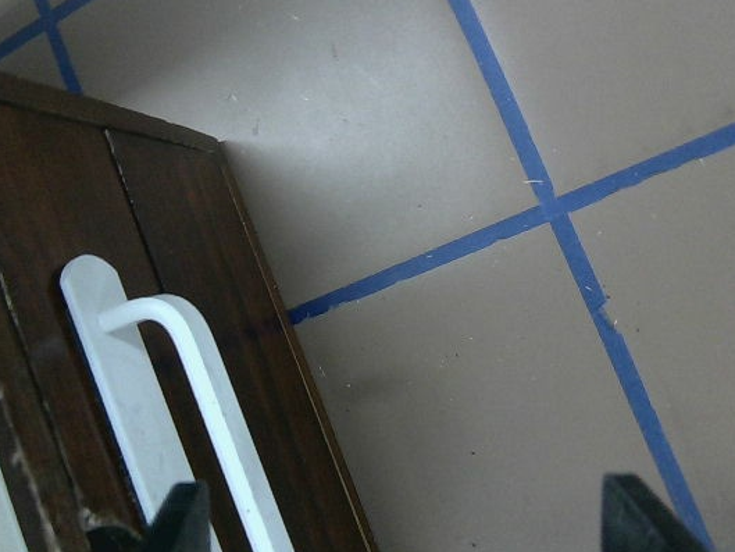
depth from camera for the point at (x=480, y=35)
Give it in centimetres. Leave out the unit.
33.7
camera to the point at (x=289, y=4) distance pls
Give it in centimetres. Leave out the unit.
36.4
Check whether the distance from the camera to the point at (x=335, y=200) exceeds 72cm.
no
I need to know: is the point at (x=712, y=544) over 14cm from the camera?
yes
